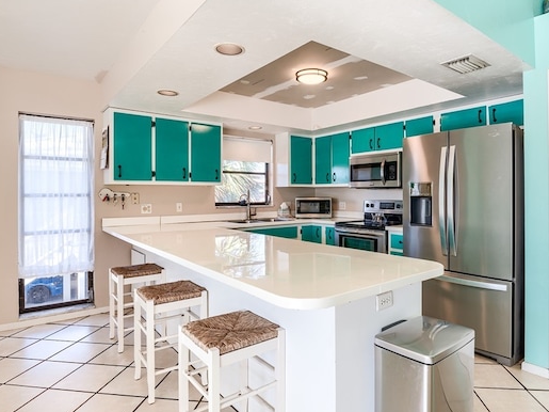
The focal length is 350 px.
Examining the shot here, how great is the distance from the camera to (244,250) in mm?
2199

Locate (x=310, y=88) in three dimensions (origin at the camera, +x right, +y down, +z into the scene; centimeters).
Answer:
(41, -133, 387)

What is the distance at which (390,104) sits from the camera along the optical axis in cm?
375

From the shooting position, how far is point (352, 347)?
1.44 m

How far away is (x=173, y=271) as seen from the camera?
3.00 m

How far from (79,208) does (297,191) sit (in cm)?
300

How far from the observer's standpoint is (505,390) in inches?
88.3

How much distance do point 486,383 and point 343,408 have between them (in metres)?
1.51

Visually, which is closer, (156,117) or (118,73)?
(118,73)

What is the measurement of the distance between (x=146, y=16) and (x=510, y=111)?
10.1ft

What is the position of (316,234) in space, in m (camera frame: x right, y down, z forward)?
(0.58, 0.39, 4.83)

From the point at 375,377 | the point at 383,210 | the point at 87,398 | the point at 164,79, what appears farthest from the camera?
the point at 383,210

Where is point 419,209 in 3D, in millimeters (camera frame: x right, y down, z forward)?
(1318, 32, 3102)

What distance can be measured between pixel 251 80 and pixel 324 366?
297cm

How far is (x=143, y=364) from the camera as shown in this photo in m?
2.72

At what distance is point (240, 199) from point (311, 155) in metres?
1.27

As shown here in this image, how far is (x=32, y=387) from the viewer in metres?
2.46

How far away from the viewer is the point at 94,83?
3.88m

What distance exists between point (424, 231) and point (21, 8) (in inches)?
137

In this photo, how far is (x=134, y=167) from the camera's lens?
3.74 meters

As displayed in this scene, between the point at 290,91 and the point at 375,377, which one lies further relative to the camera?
the point at 290,91

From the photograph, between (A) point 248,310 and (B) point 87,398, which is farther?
(B) point 87,398

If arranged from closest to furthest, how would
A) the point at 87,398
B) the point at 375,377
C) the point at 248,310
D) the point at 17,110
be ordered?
the point at 375,377 < the point at 248,310 < the point at 87,398 < the point at 17,110
